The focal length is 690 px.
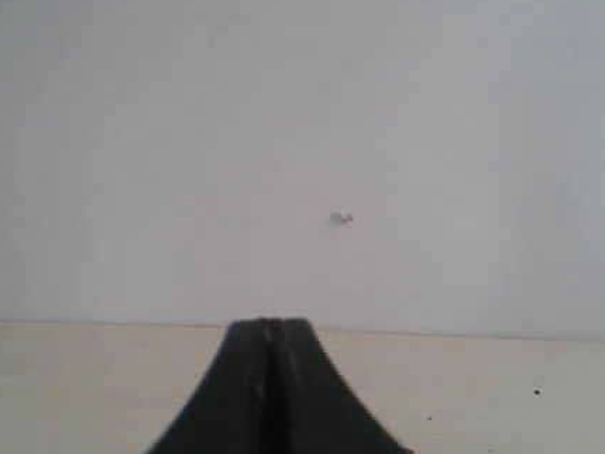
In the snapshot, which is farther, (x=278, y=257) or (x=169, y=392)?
(x=278, y=257)

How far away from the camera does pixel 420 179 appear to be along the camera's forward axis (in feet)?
2.237

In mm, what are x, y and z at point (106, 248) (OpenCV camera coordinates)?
(-189, 21, 663)

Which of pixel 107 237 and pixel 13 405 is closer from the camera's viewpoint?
pixel 13 405

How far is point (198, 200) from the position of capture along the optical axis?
658mm

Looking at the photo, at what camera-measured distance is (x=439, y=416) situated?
59.5 cm

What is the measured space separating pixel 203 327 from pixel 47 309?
0.155m

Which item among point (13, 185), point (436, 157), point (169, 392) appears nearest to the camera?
point (169, 392)

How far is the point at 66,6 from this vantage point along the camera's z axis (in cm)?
57.9

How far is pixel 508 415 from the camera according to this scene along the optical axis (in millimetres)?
609

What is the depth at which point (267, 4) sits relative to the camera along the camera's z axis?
1.975 ft

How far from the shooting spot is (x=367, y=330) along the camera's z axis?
0.733m

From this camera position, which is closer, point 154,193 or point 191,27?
point 191,27

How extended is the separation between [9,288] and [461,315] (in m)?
0.456

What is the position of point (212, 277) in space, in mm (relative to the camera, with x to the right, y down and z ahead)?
(-90, 50, 688)

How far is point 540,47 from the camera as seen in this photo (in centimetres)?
65.1

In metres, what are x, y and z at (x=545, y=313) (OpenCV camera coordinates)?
(0.252, 0.089, 0.754)

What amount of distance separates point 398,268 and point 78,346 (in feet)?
1.051

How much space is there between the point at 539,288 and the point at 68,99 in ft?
1.656

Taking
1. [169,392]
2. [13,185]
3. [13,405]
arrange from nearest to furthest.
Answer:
[13,405] < [169,392] < [13,185]

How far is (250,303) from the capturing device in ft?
2.309

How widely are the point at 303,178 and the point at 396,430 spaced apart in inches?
9.45

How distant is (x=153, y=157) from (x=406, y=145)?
0.241 m
